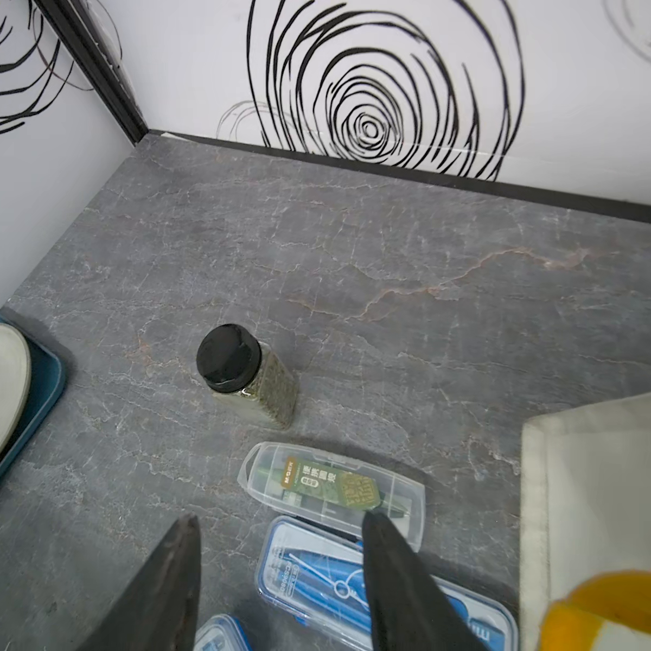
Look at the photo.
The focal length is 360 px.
To center the blue-rimmed case at pixel (311, 570) on the gripper's axis, what sideways and vertical motion is required?
a: 0.8 in to the right; 6.4 in down
b: 0.8 in to the right; 6.4 in up
a
The spice jar, left of the hand or right of it?
a: right
b: left
b
How far forward until the jaws are level with the spice jar?
a: 5.2 in
b: 2.5 in
c: 1.2 in
a
Can you tell how far the blue-rimmed case at pixel (311, 570) is from the camera?
a: 36.1 in
b: 69.4 in
c: 9.7 in
d: 18.7 in
c
